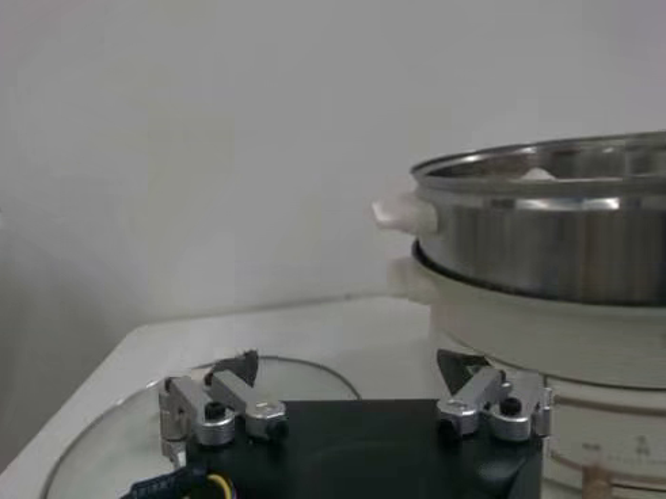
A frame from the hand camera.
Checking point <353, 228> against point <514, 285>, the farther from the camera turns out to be point <353, 228>.
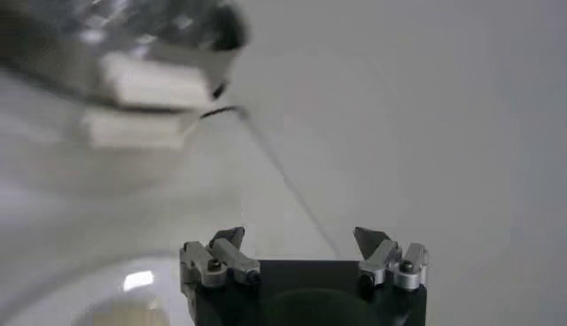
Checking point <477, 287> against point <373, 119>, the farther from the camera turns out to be point <373, 119>.
